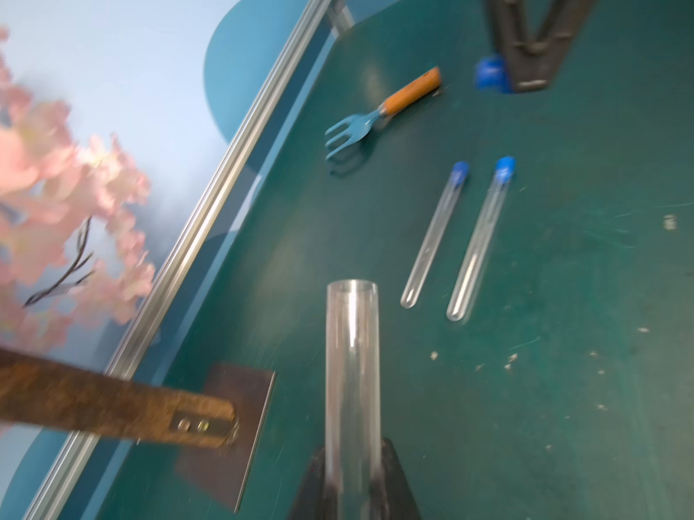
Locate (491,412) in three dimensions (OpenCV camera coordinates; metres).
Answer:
(0.107, 0.106, 0.209)

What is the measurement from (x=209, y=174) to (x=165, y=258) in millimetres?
156

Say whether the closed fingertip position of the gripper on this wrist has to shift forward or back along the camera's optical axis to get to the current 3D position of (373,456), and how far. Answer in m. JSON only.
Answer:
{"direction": "back", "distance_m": 0.018}

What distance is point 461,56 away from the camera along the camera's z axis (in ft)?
1.38

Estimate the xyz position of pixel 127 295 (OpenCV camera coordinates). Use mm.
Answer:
(-248, 39, 330)

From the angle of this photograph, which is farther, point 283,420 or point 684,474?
point 283,420

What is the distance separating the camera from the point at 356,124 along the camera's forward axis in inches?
17.83

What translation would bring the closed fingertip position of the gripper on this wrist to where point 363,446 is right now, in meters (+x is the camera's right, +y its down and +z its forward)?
(0.003, -0.012, -0.019)

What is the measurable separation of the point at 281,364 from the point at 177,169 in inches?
14.17

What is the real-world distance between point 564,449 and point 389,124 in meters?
0.41

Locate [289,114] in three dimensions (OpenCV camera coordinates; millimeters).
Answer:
(-120, -284, 638)

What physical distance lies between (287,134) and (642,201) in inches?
22.25

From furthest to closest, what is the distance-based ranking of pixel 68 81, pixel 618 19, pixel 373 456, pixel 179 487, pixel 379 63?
pixel 379 63 > pixel 68 81 > pixel 179 487 > pixel 618 19 > pixel 373 456

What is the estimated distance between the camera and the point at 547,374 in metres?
0.20

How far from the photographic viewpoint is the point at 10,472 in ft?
1.20

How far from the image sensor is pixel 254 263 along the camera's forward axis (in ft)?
1.56

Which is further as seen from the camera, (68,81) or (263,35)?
(263,35)

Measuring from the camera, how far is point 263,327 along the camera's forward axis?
15.54 inches

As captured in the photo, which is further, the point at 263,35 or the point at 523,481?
the point at 263,35

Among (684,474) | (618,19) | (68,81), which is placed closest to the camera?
(684,474)

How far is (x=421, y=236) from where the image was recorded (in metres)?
0.32

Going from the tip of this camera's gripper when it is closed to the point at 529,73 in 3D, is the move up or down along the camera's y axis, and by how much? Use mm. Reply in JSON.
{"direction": "up", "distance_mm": 123}

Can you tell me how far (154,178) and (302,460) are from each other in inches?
17.73

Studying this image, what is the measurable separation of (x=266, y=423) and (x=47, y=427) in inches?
7.16

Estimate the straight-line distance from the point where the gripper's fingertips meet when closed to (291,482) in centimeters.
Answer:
23.5

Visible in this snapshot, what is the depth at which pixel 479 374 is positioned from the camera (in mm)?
225

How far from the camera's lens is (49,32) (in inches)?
15.55
